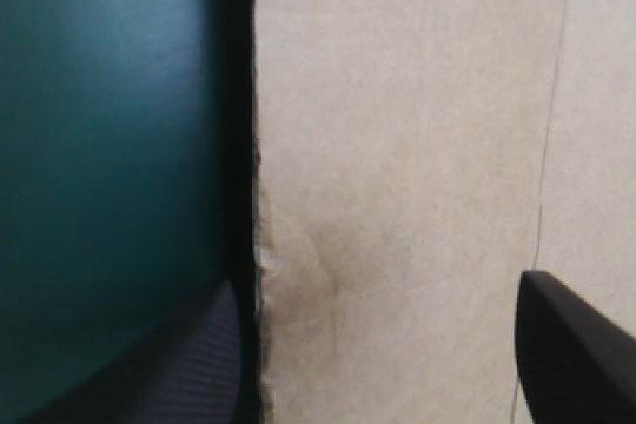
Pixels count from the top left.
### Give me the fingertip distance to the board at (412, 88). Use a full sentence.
The separation between the fingertips and the board at (412, 88) measures 2.3 in.

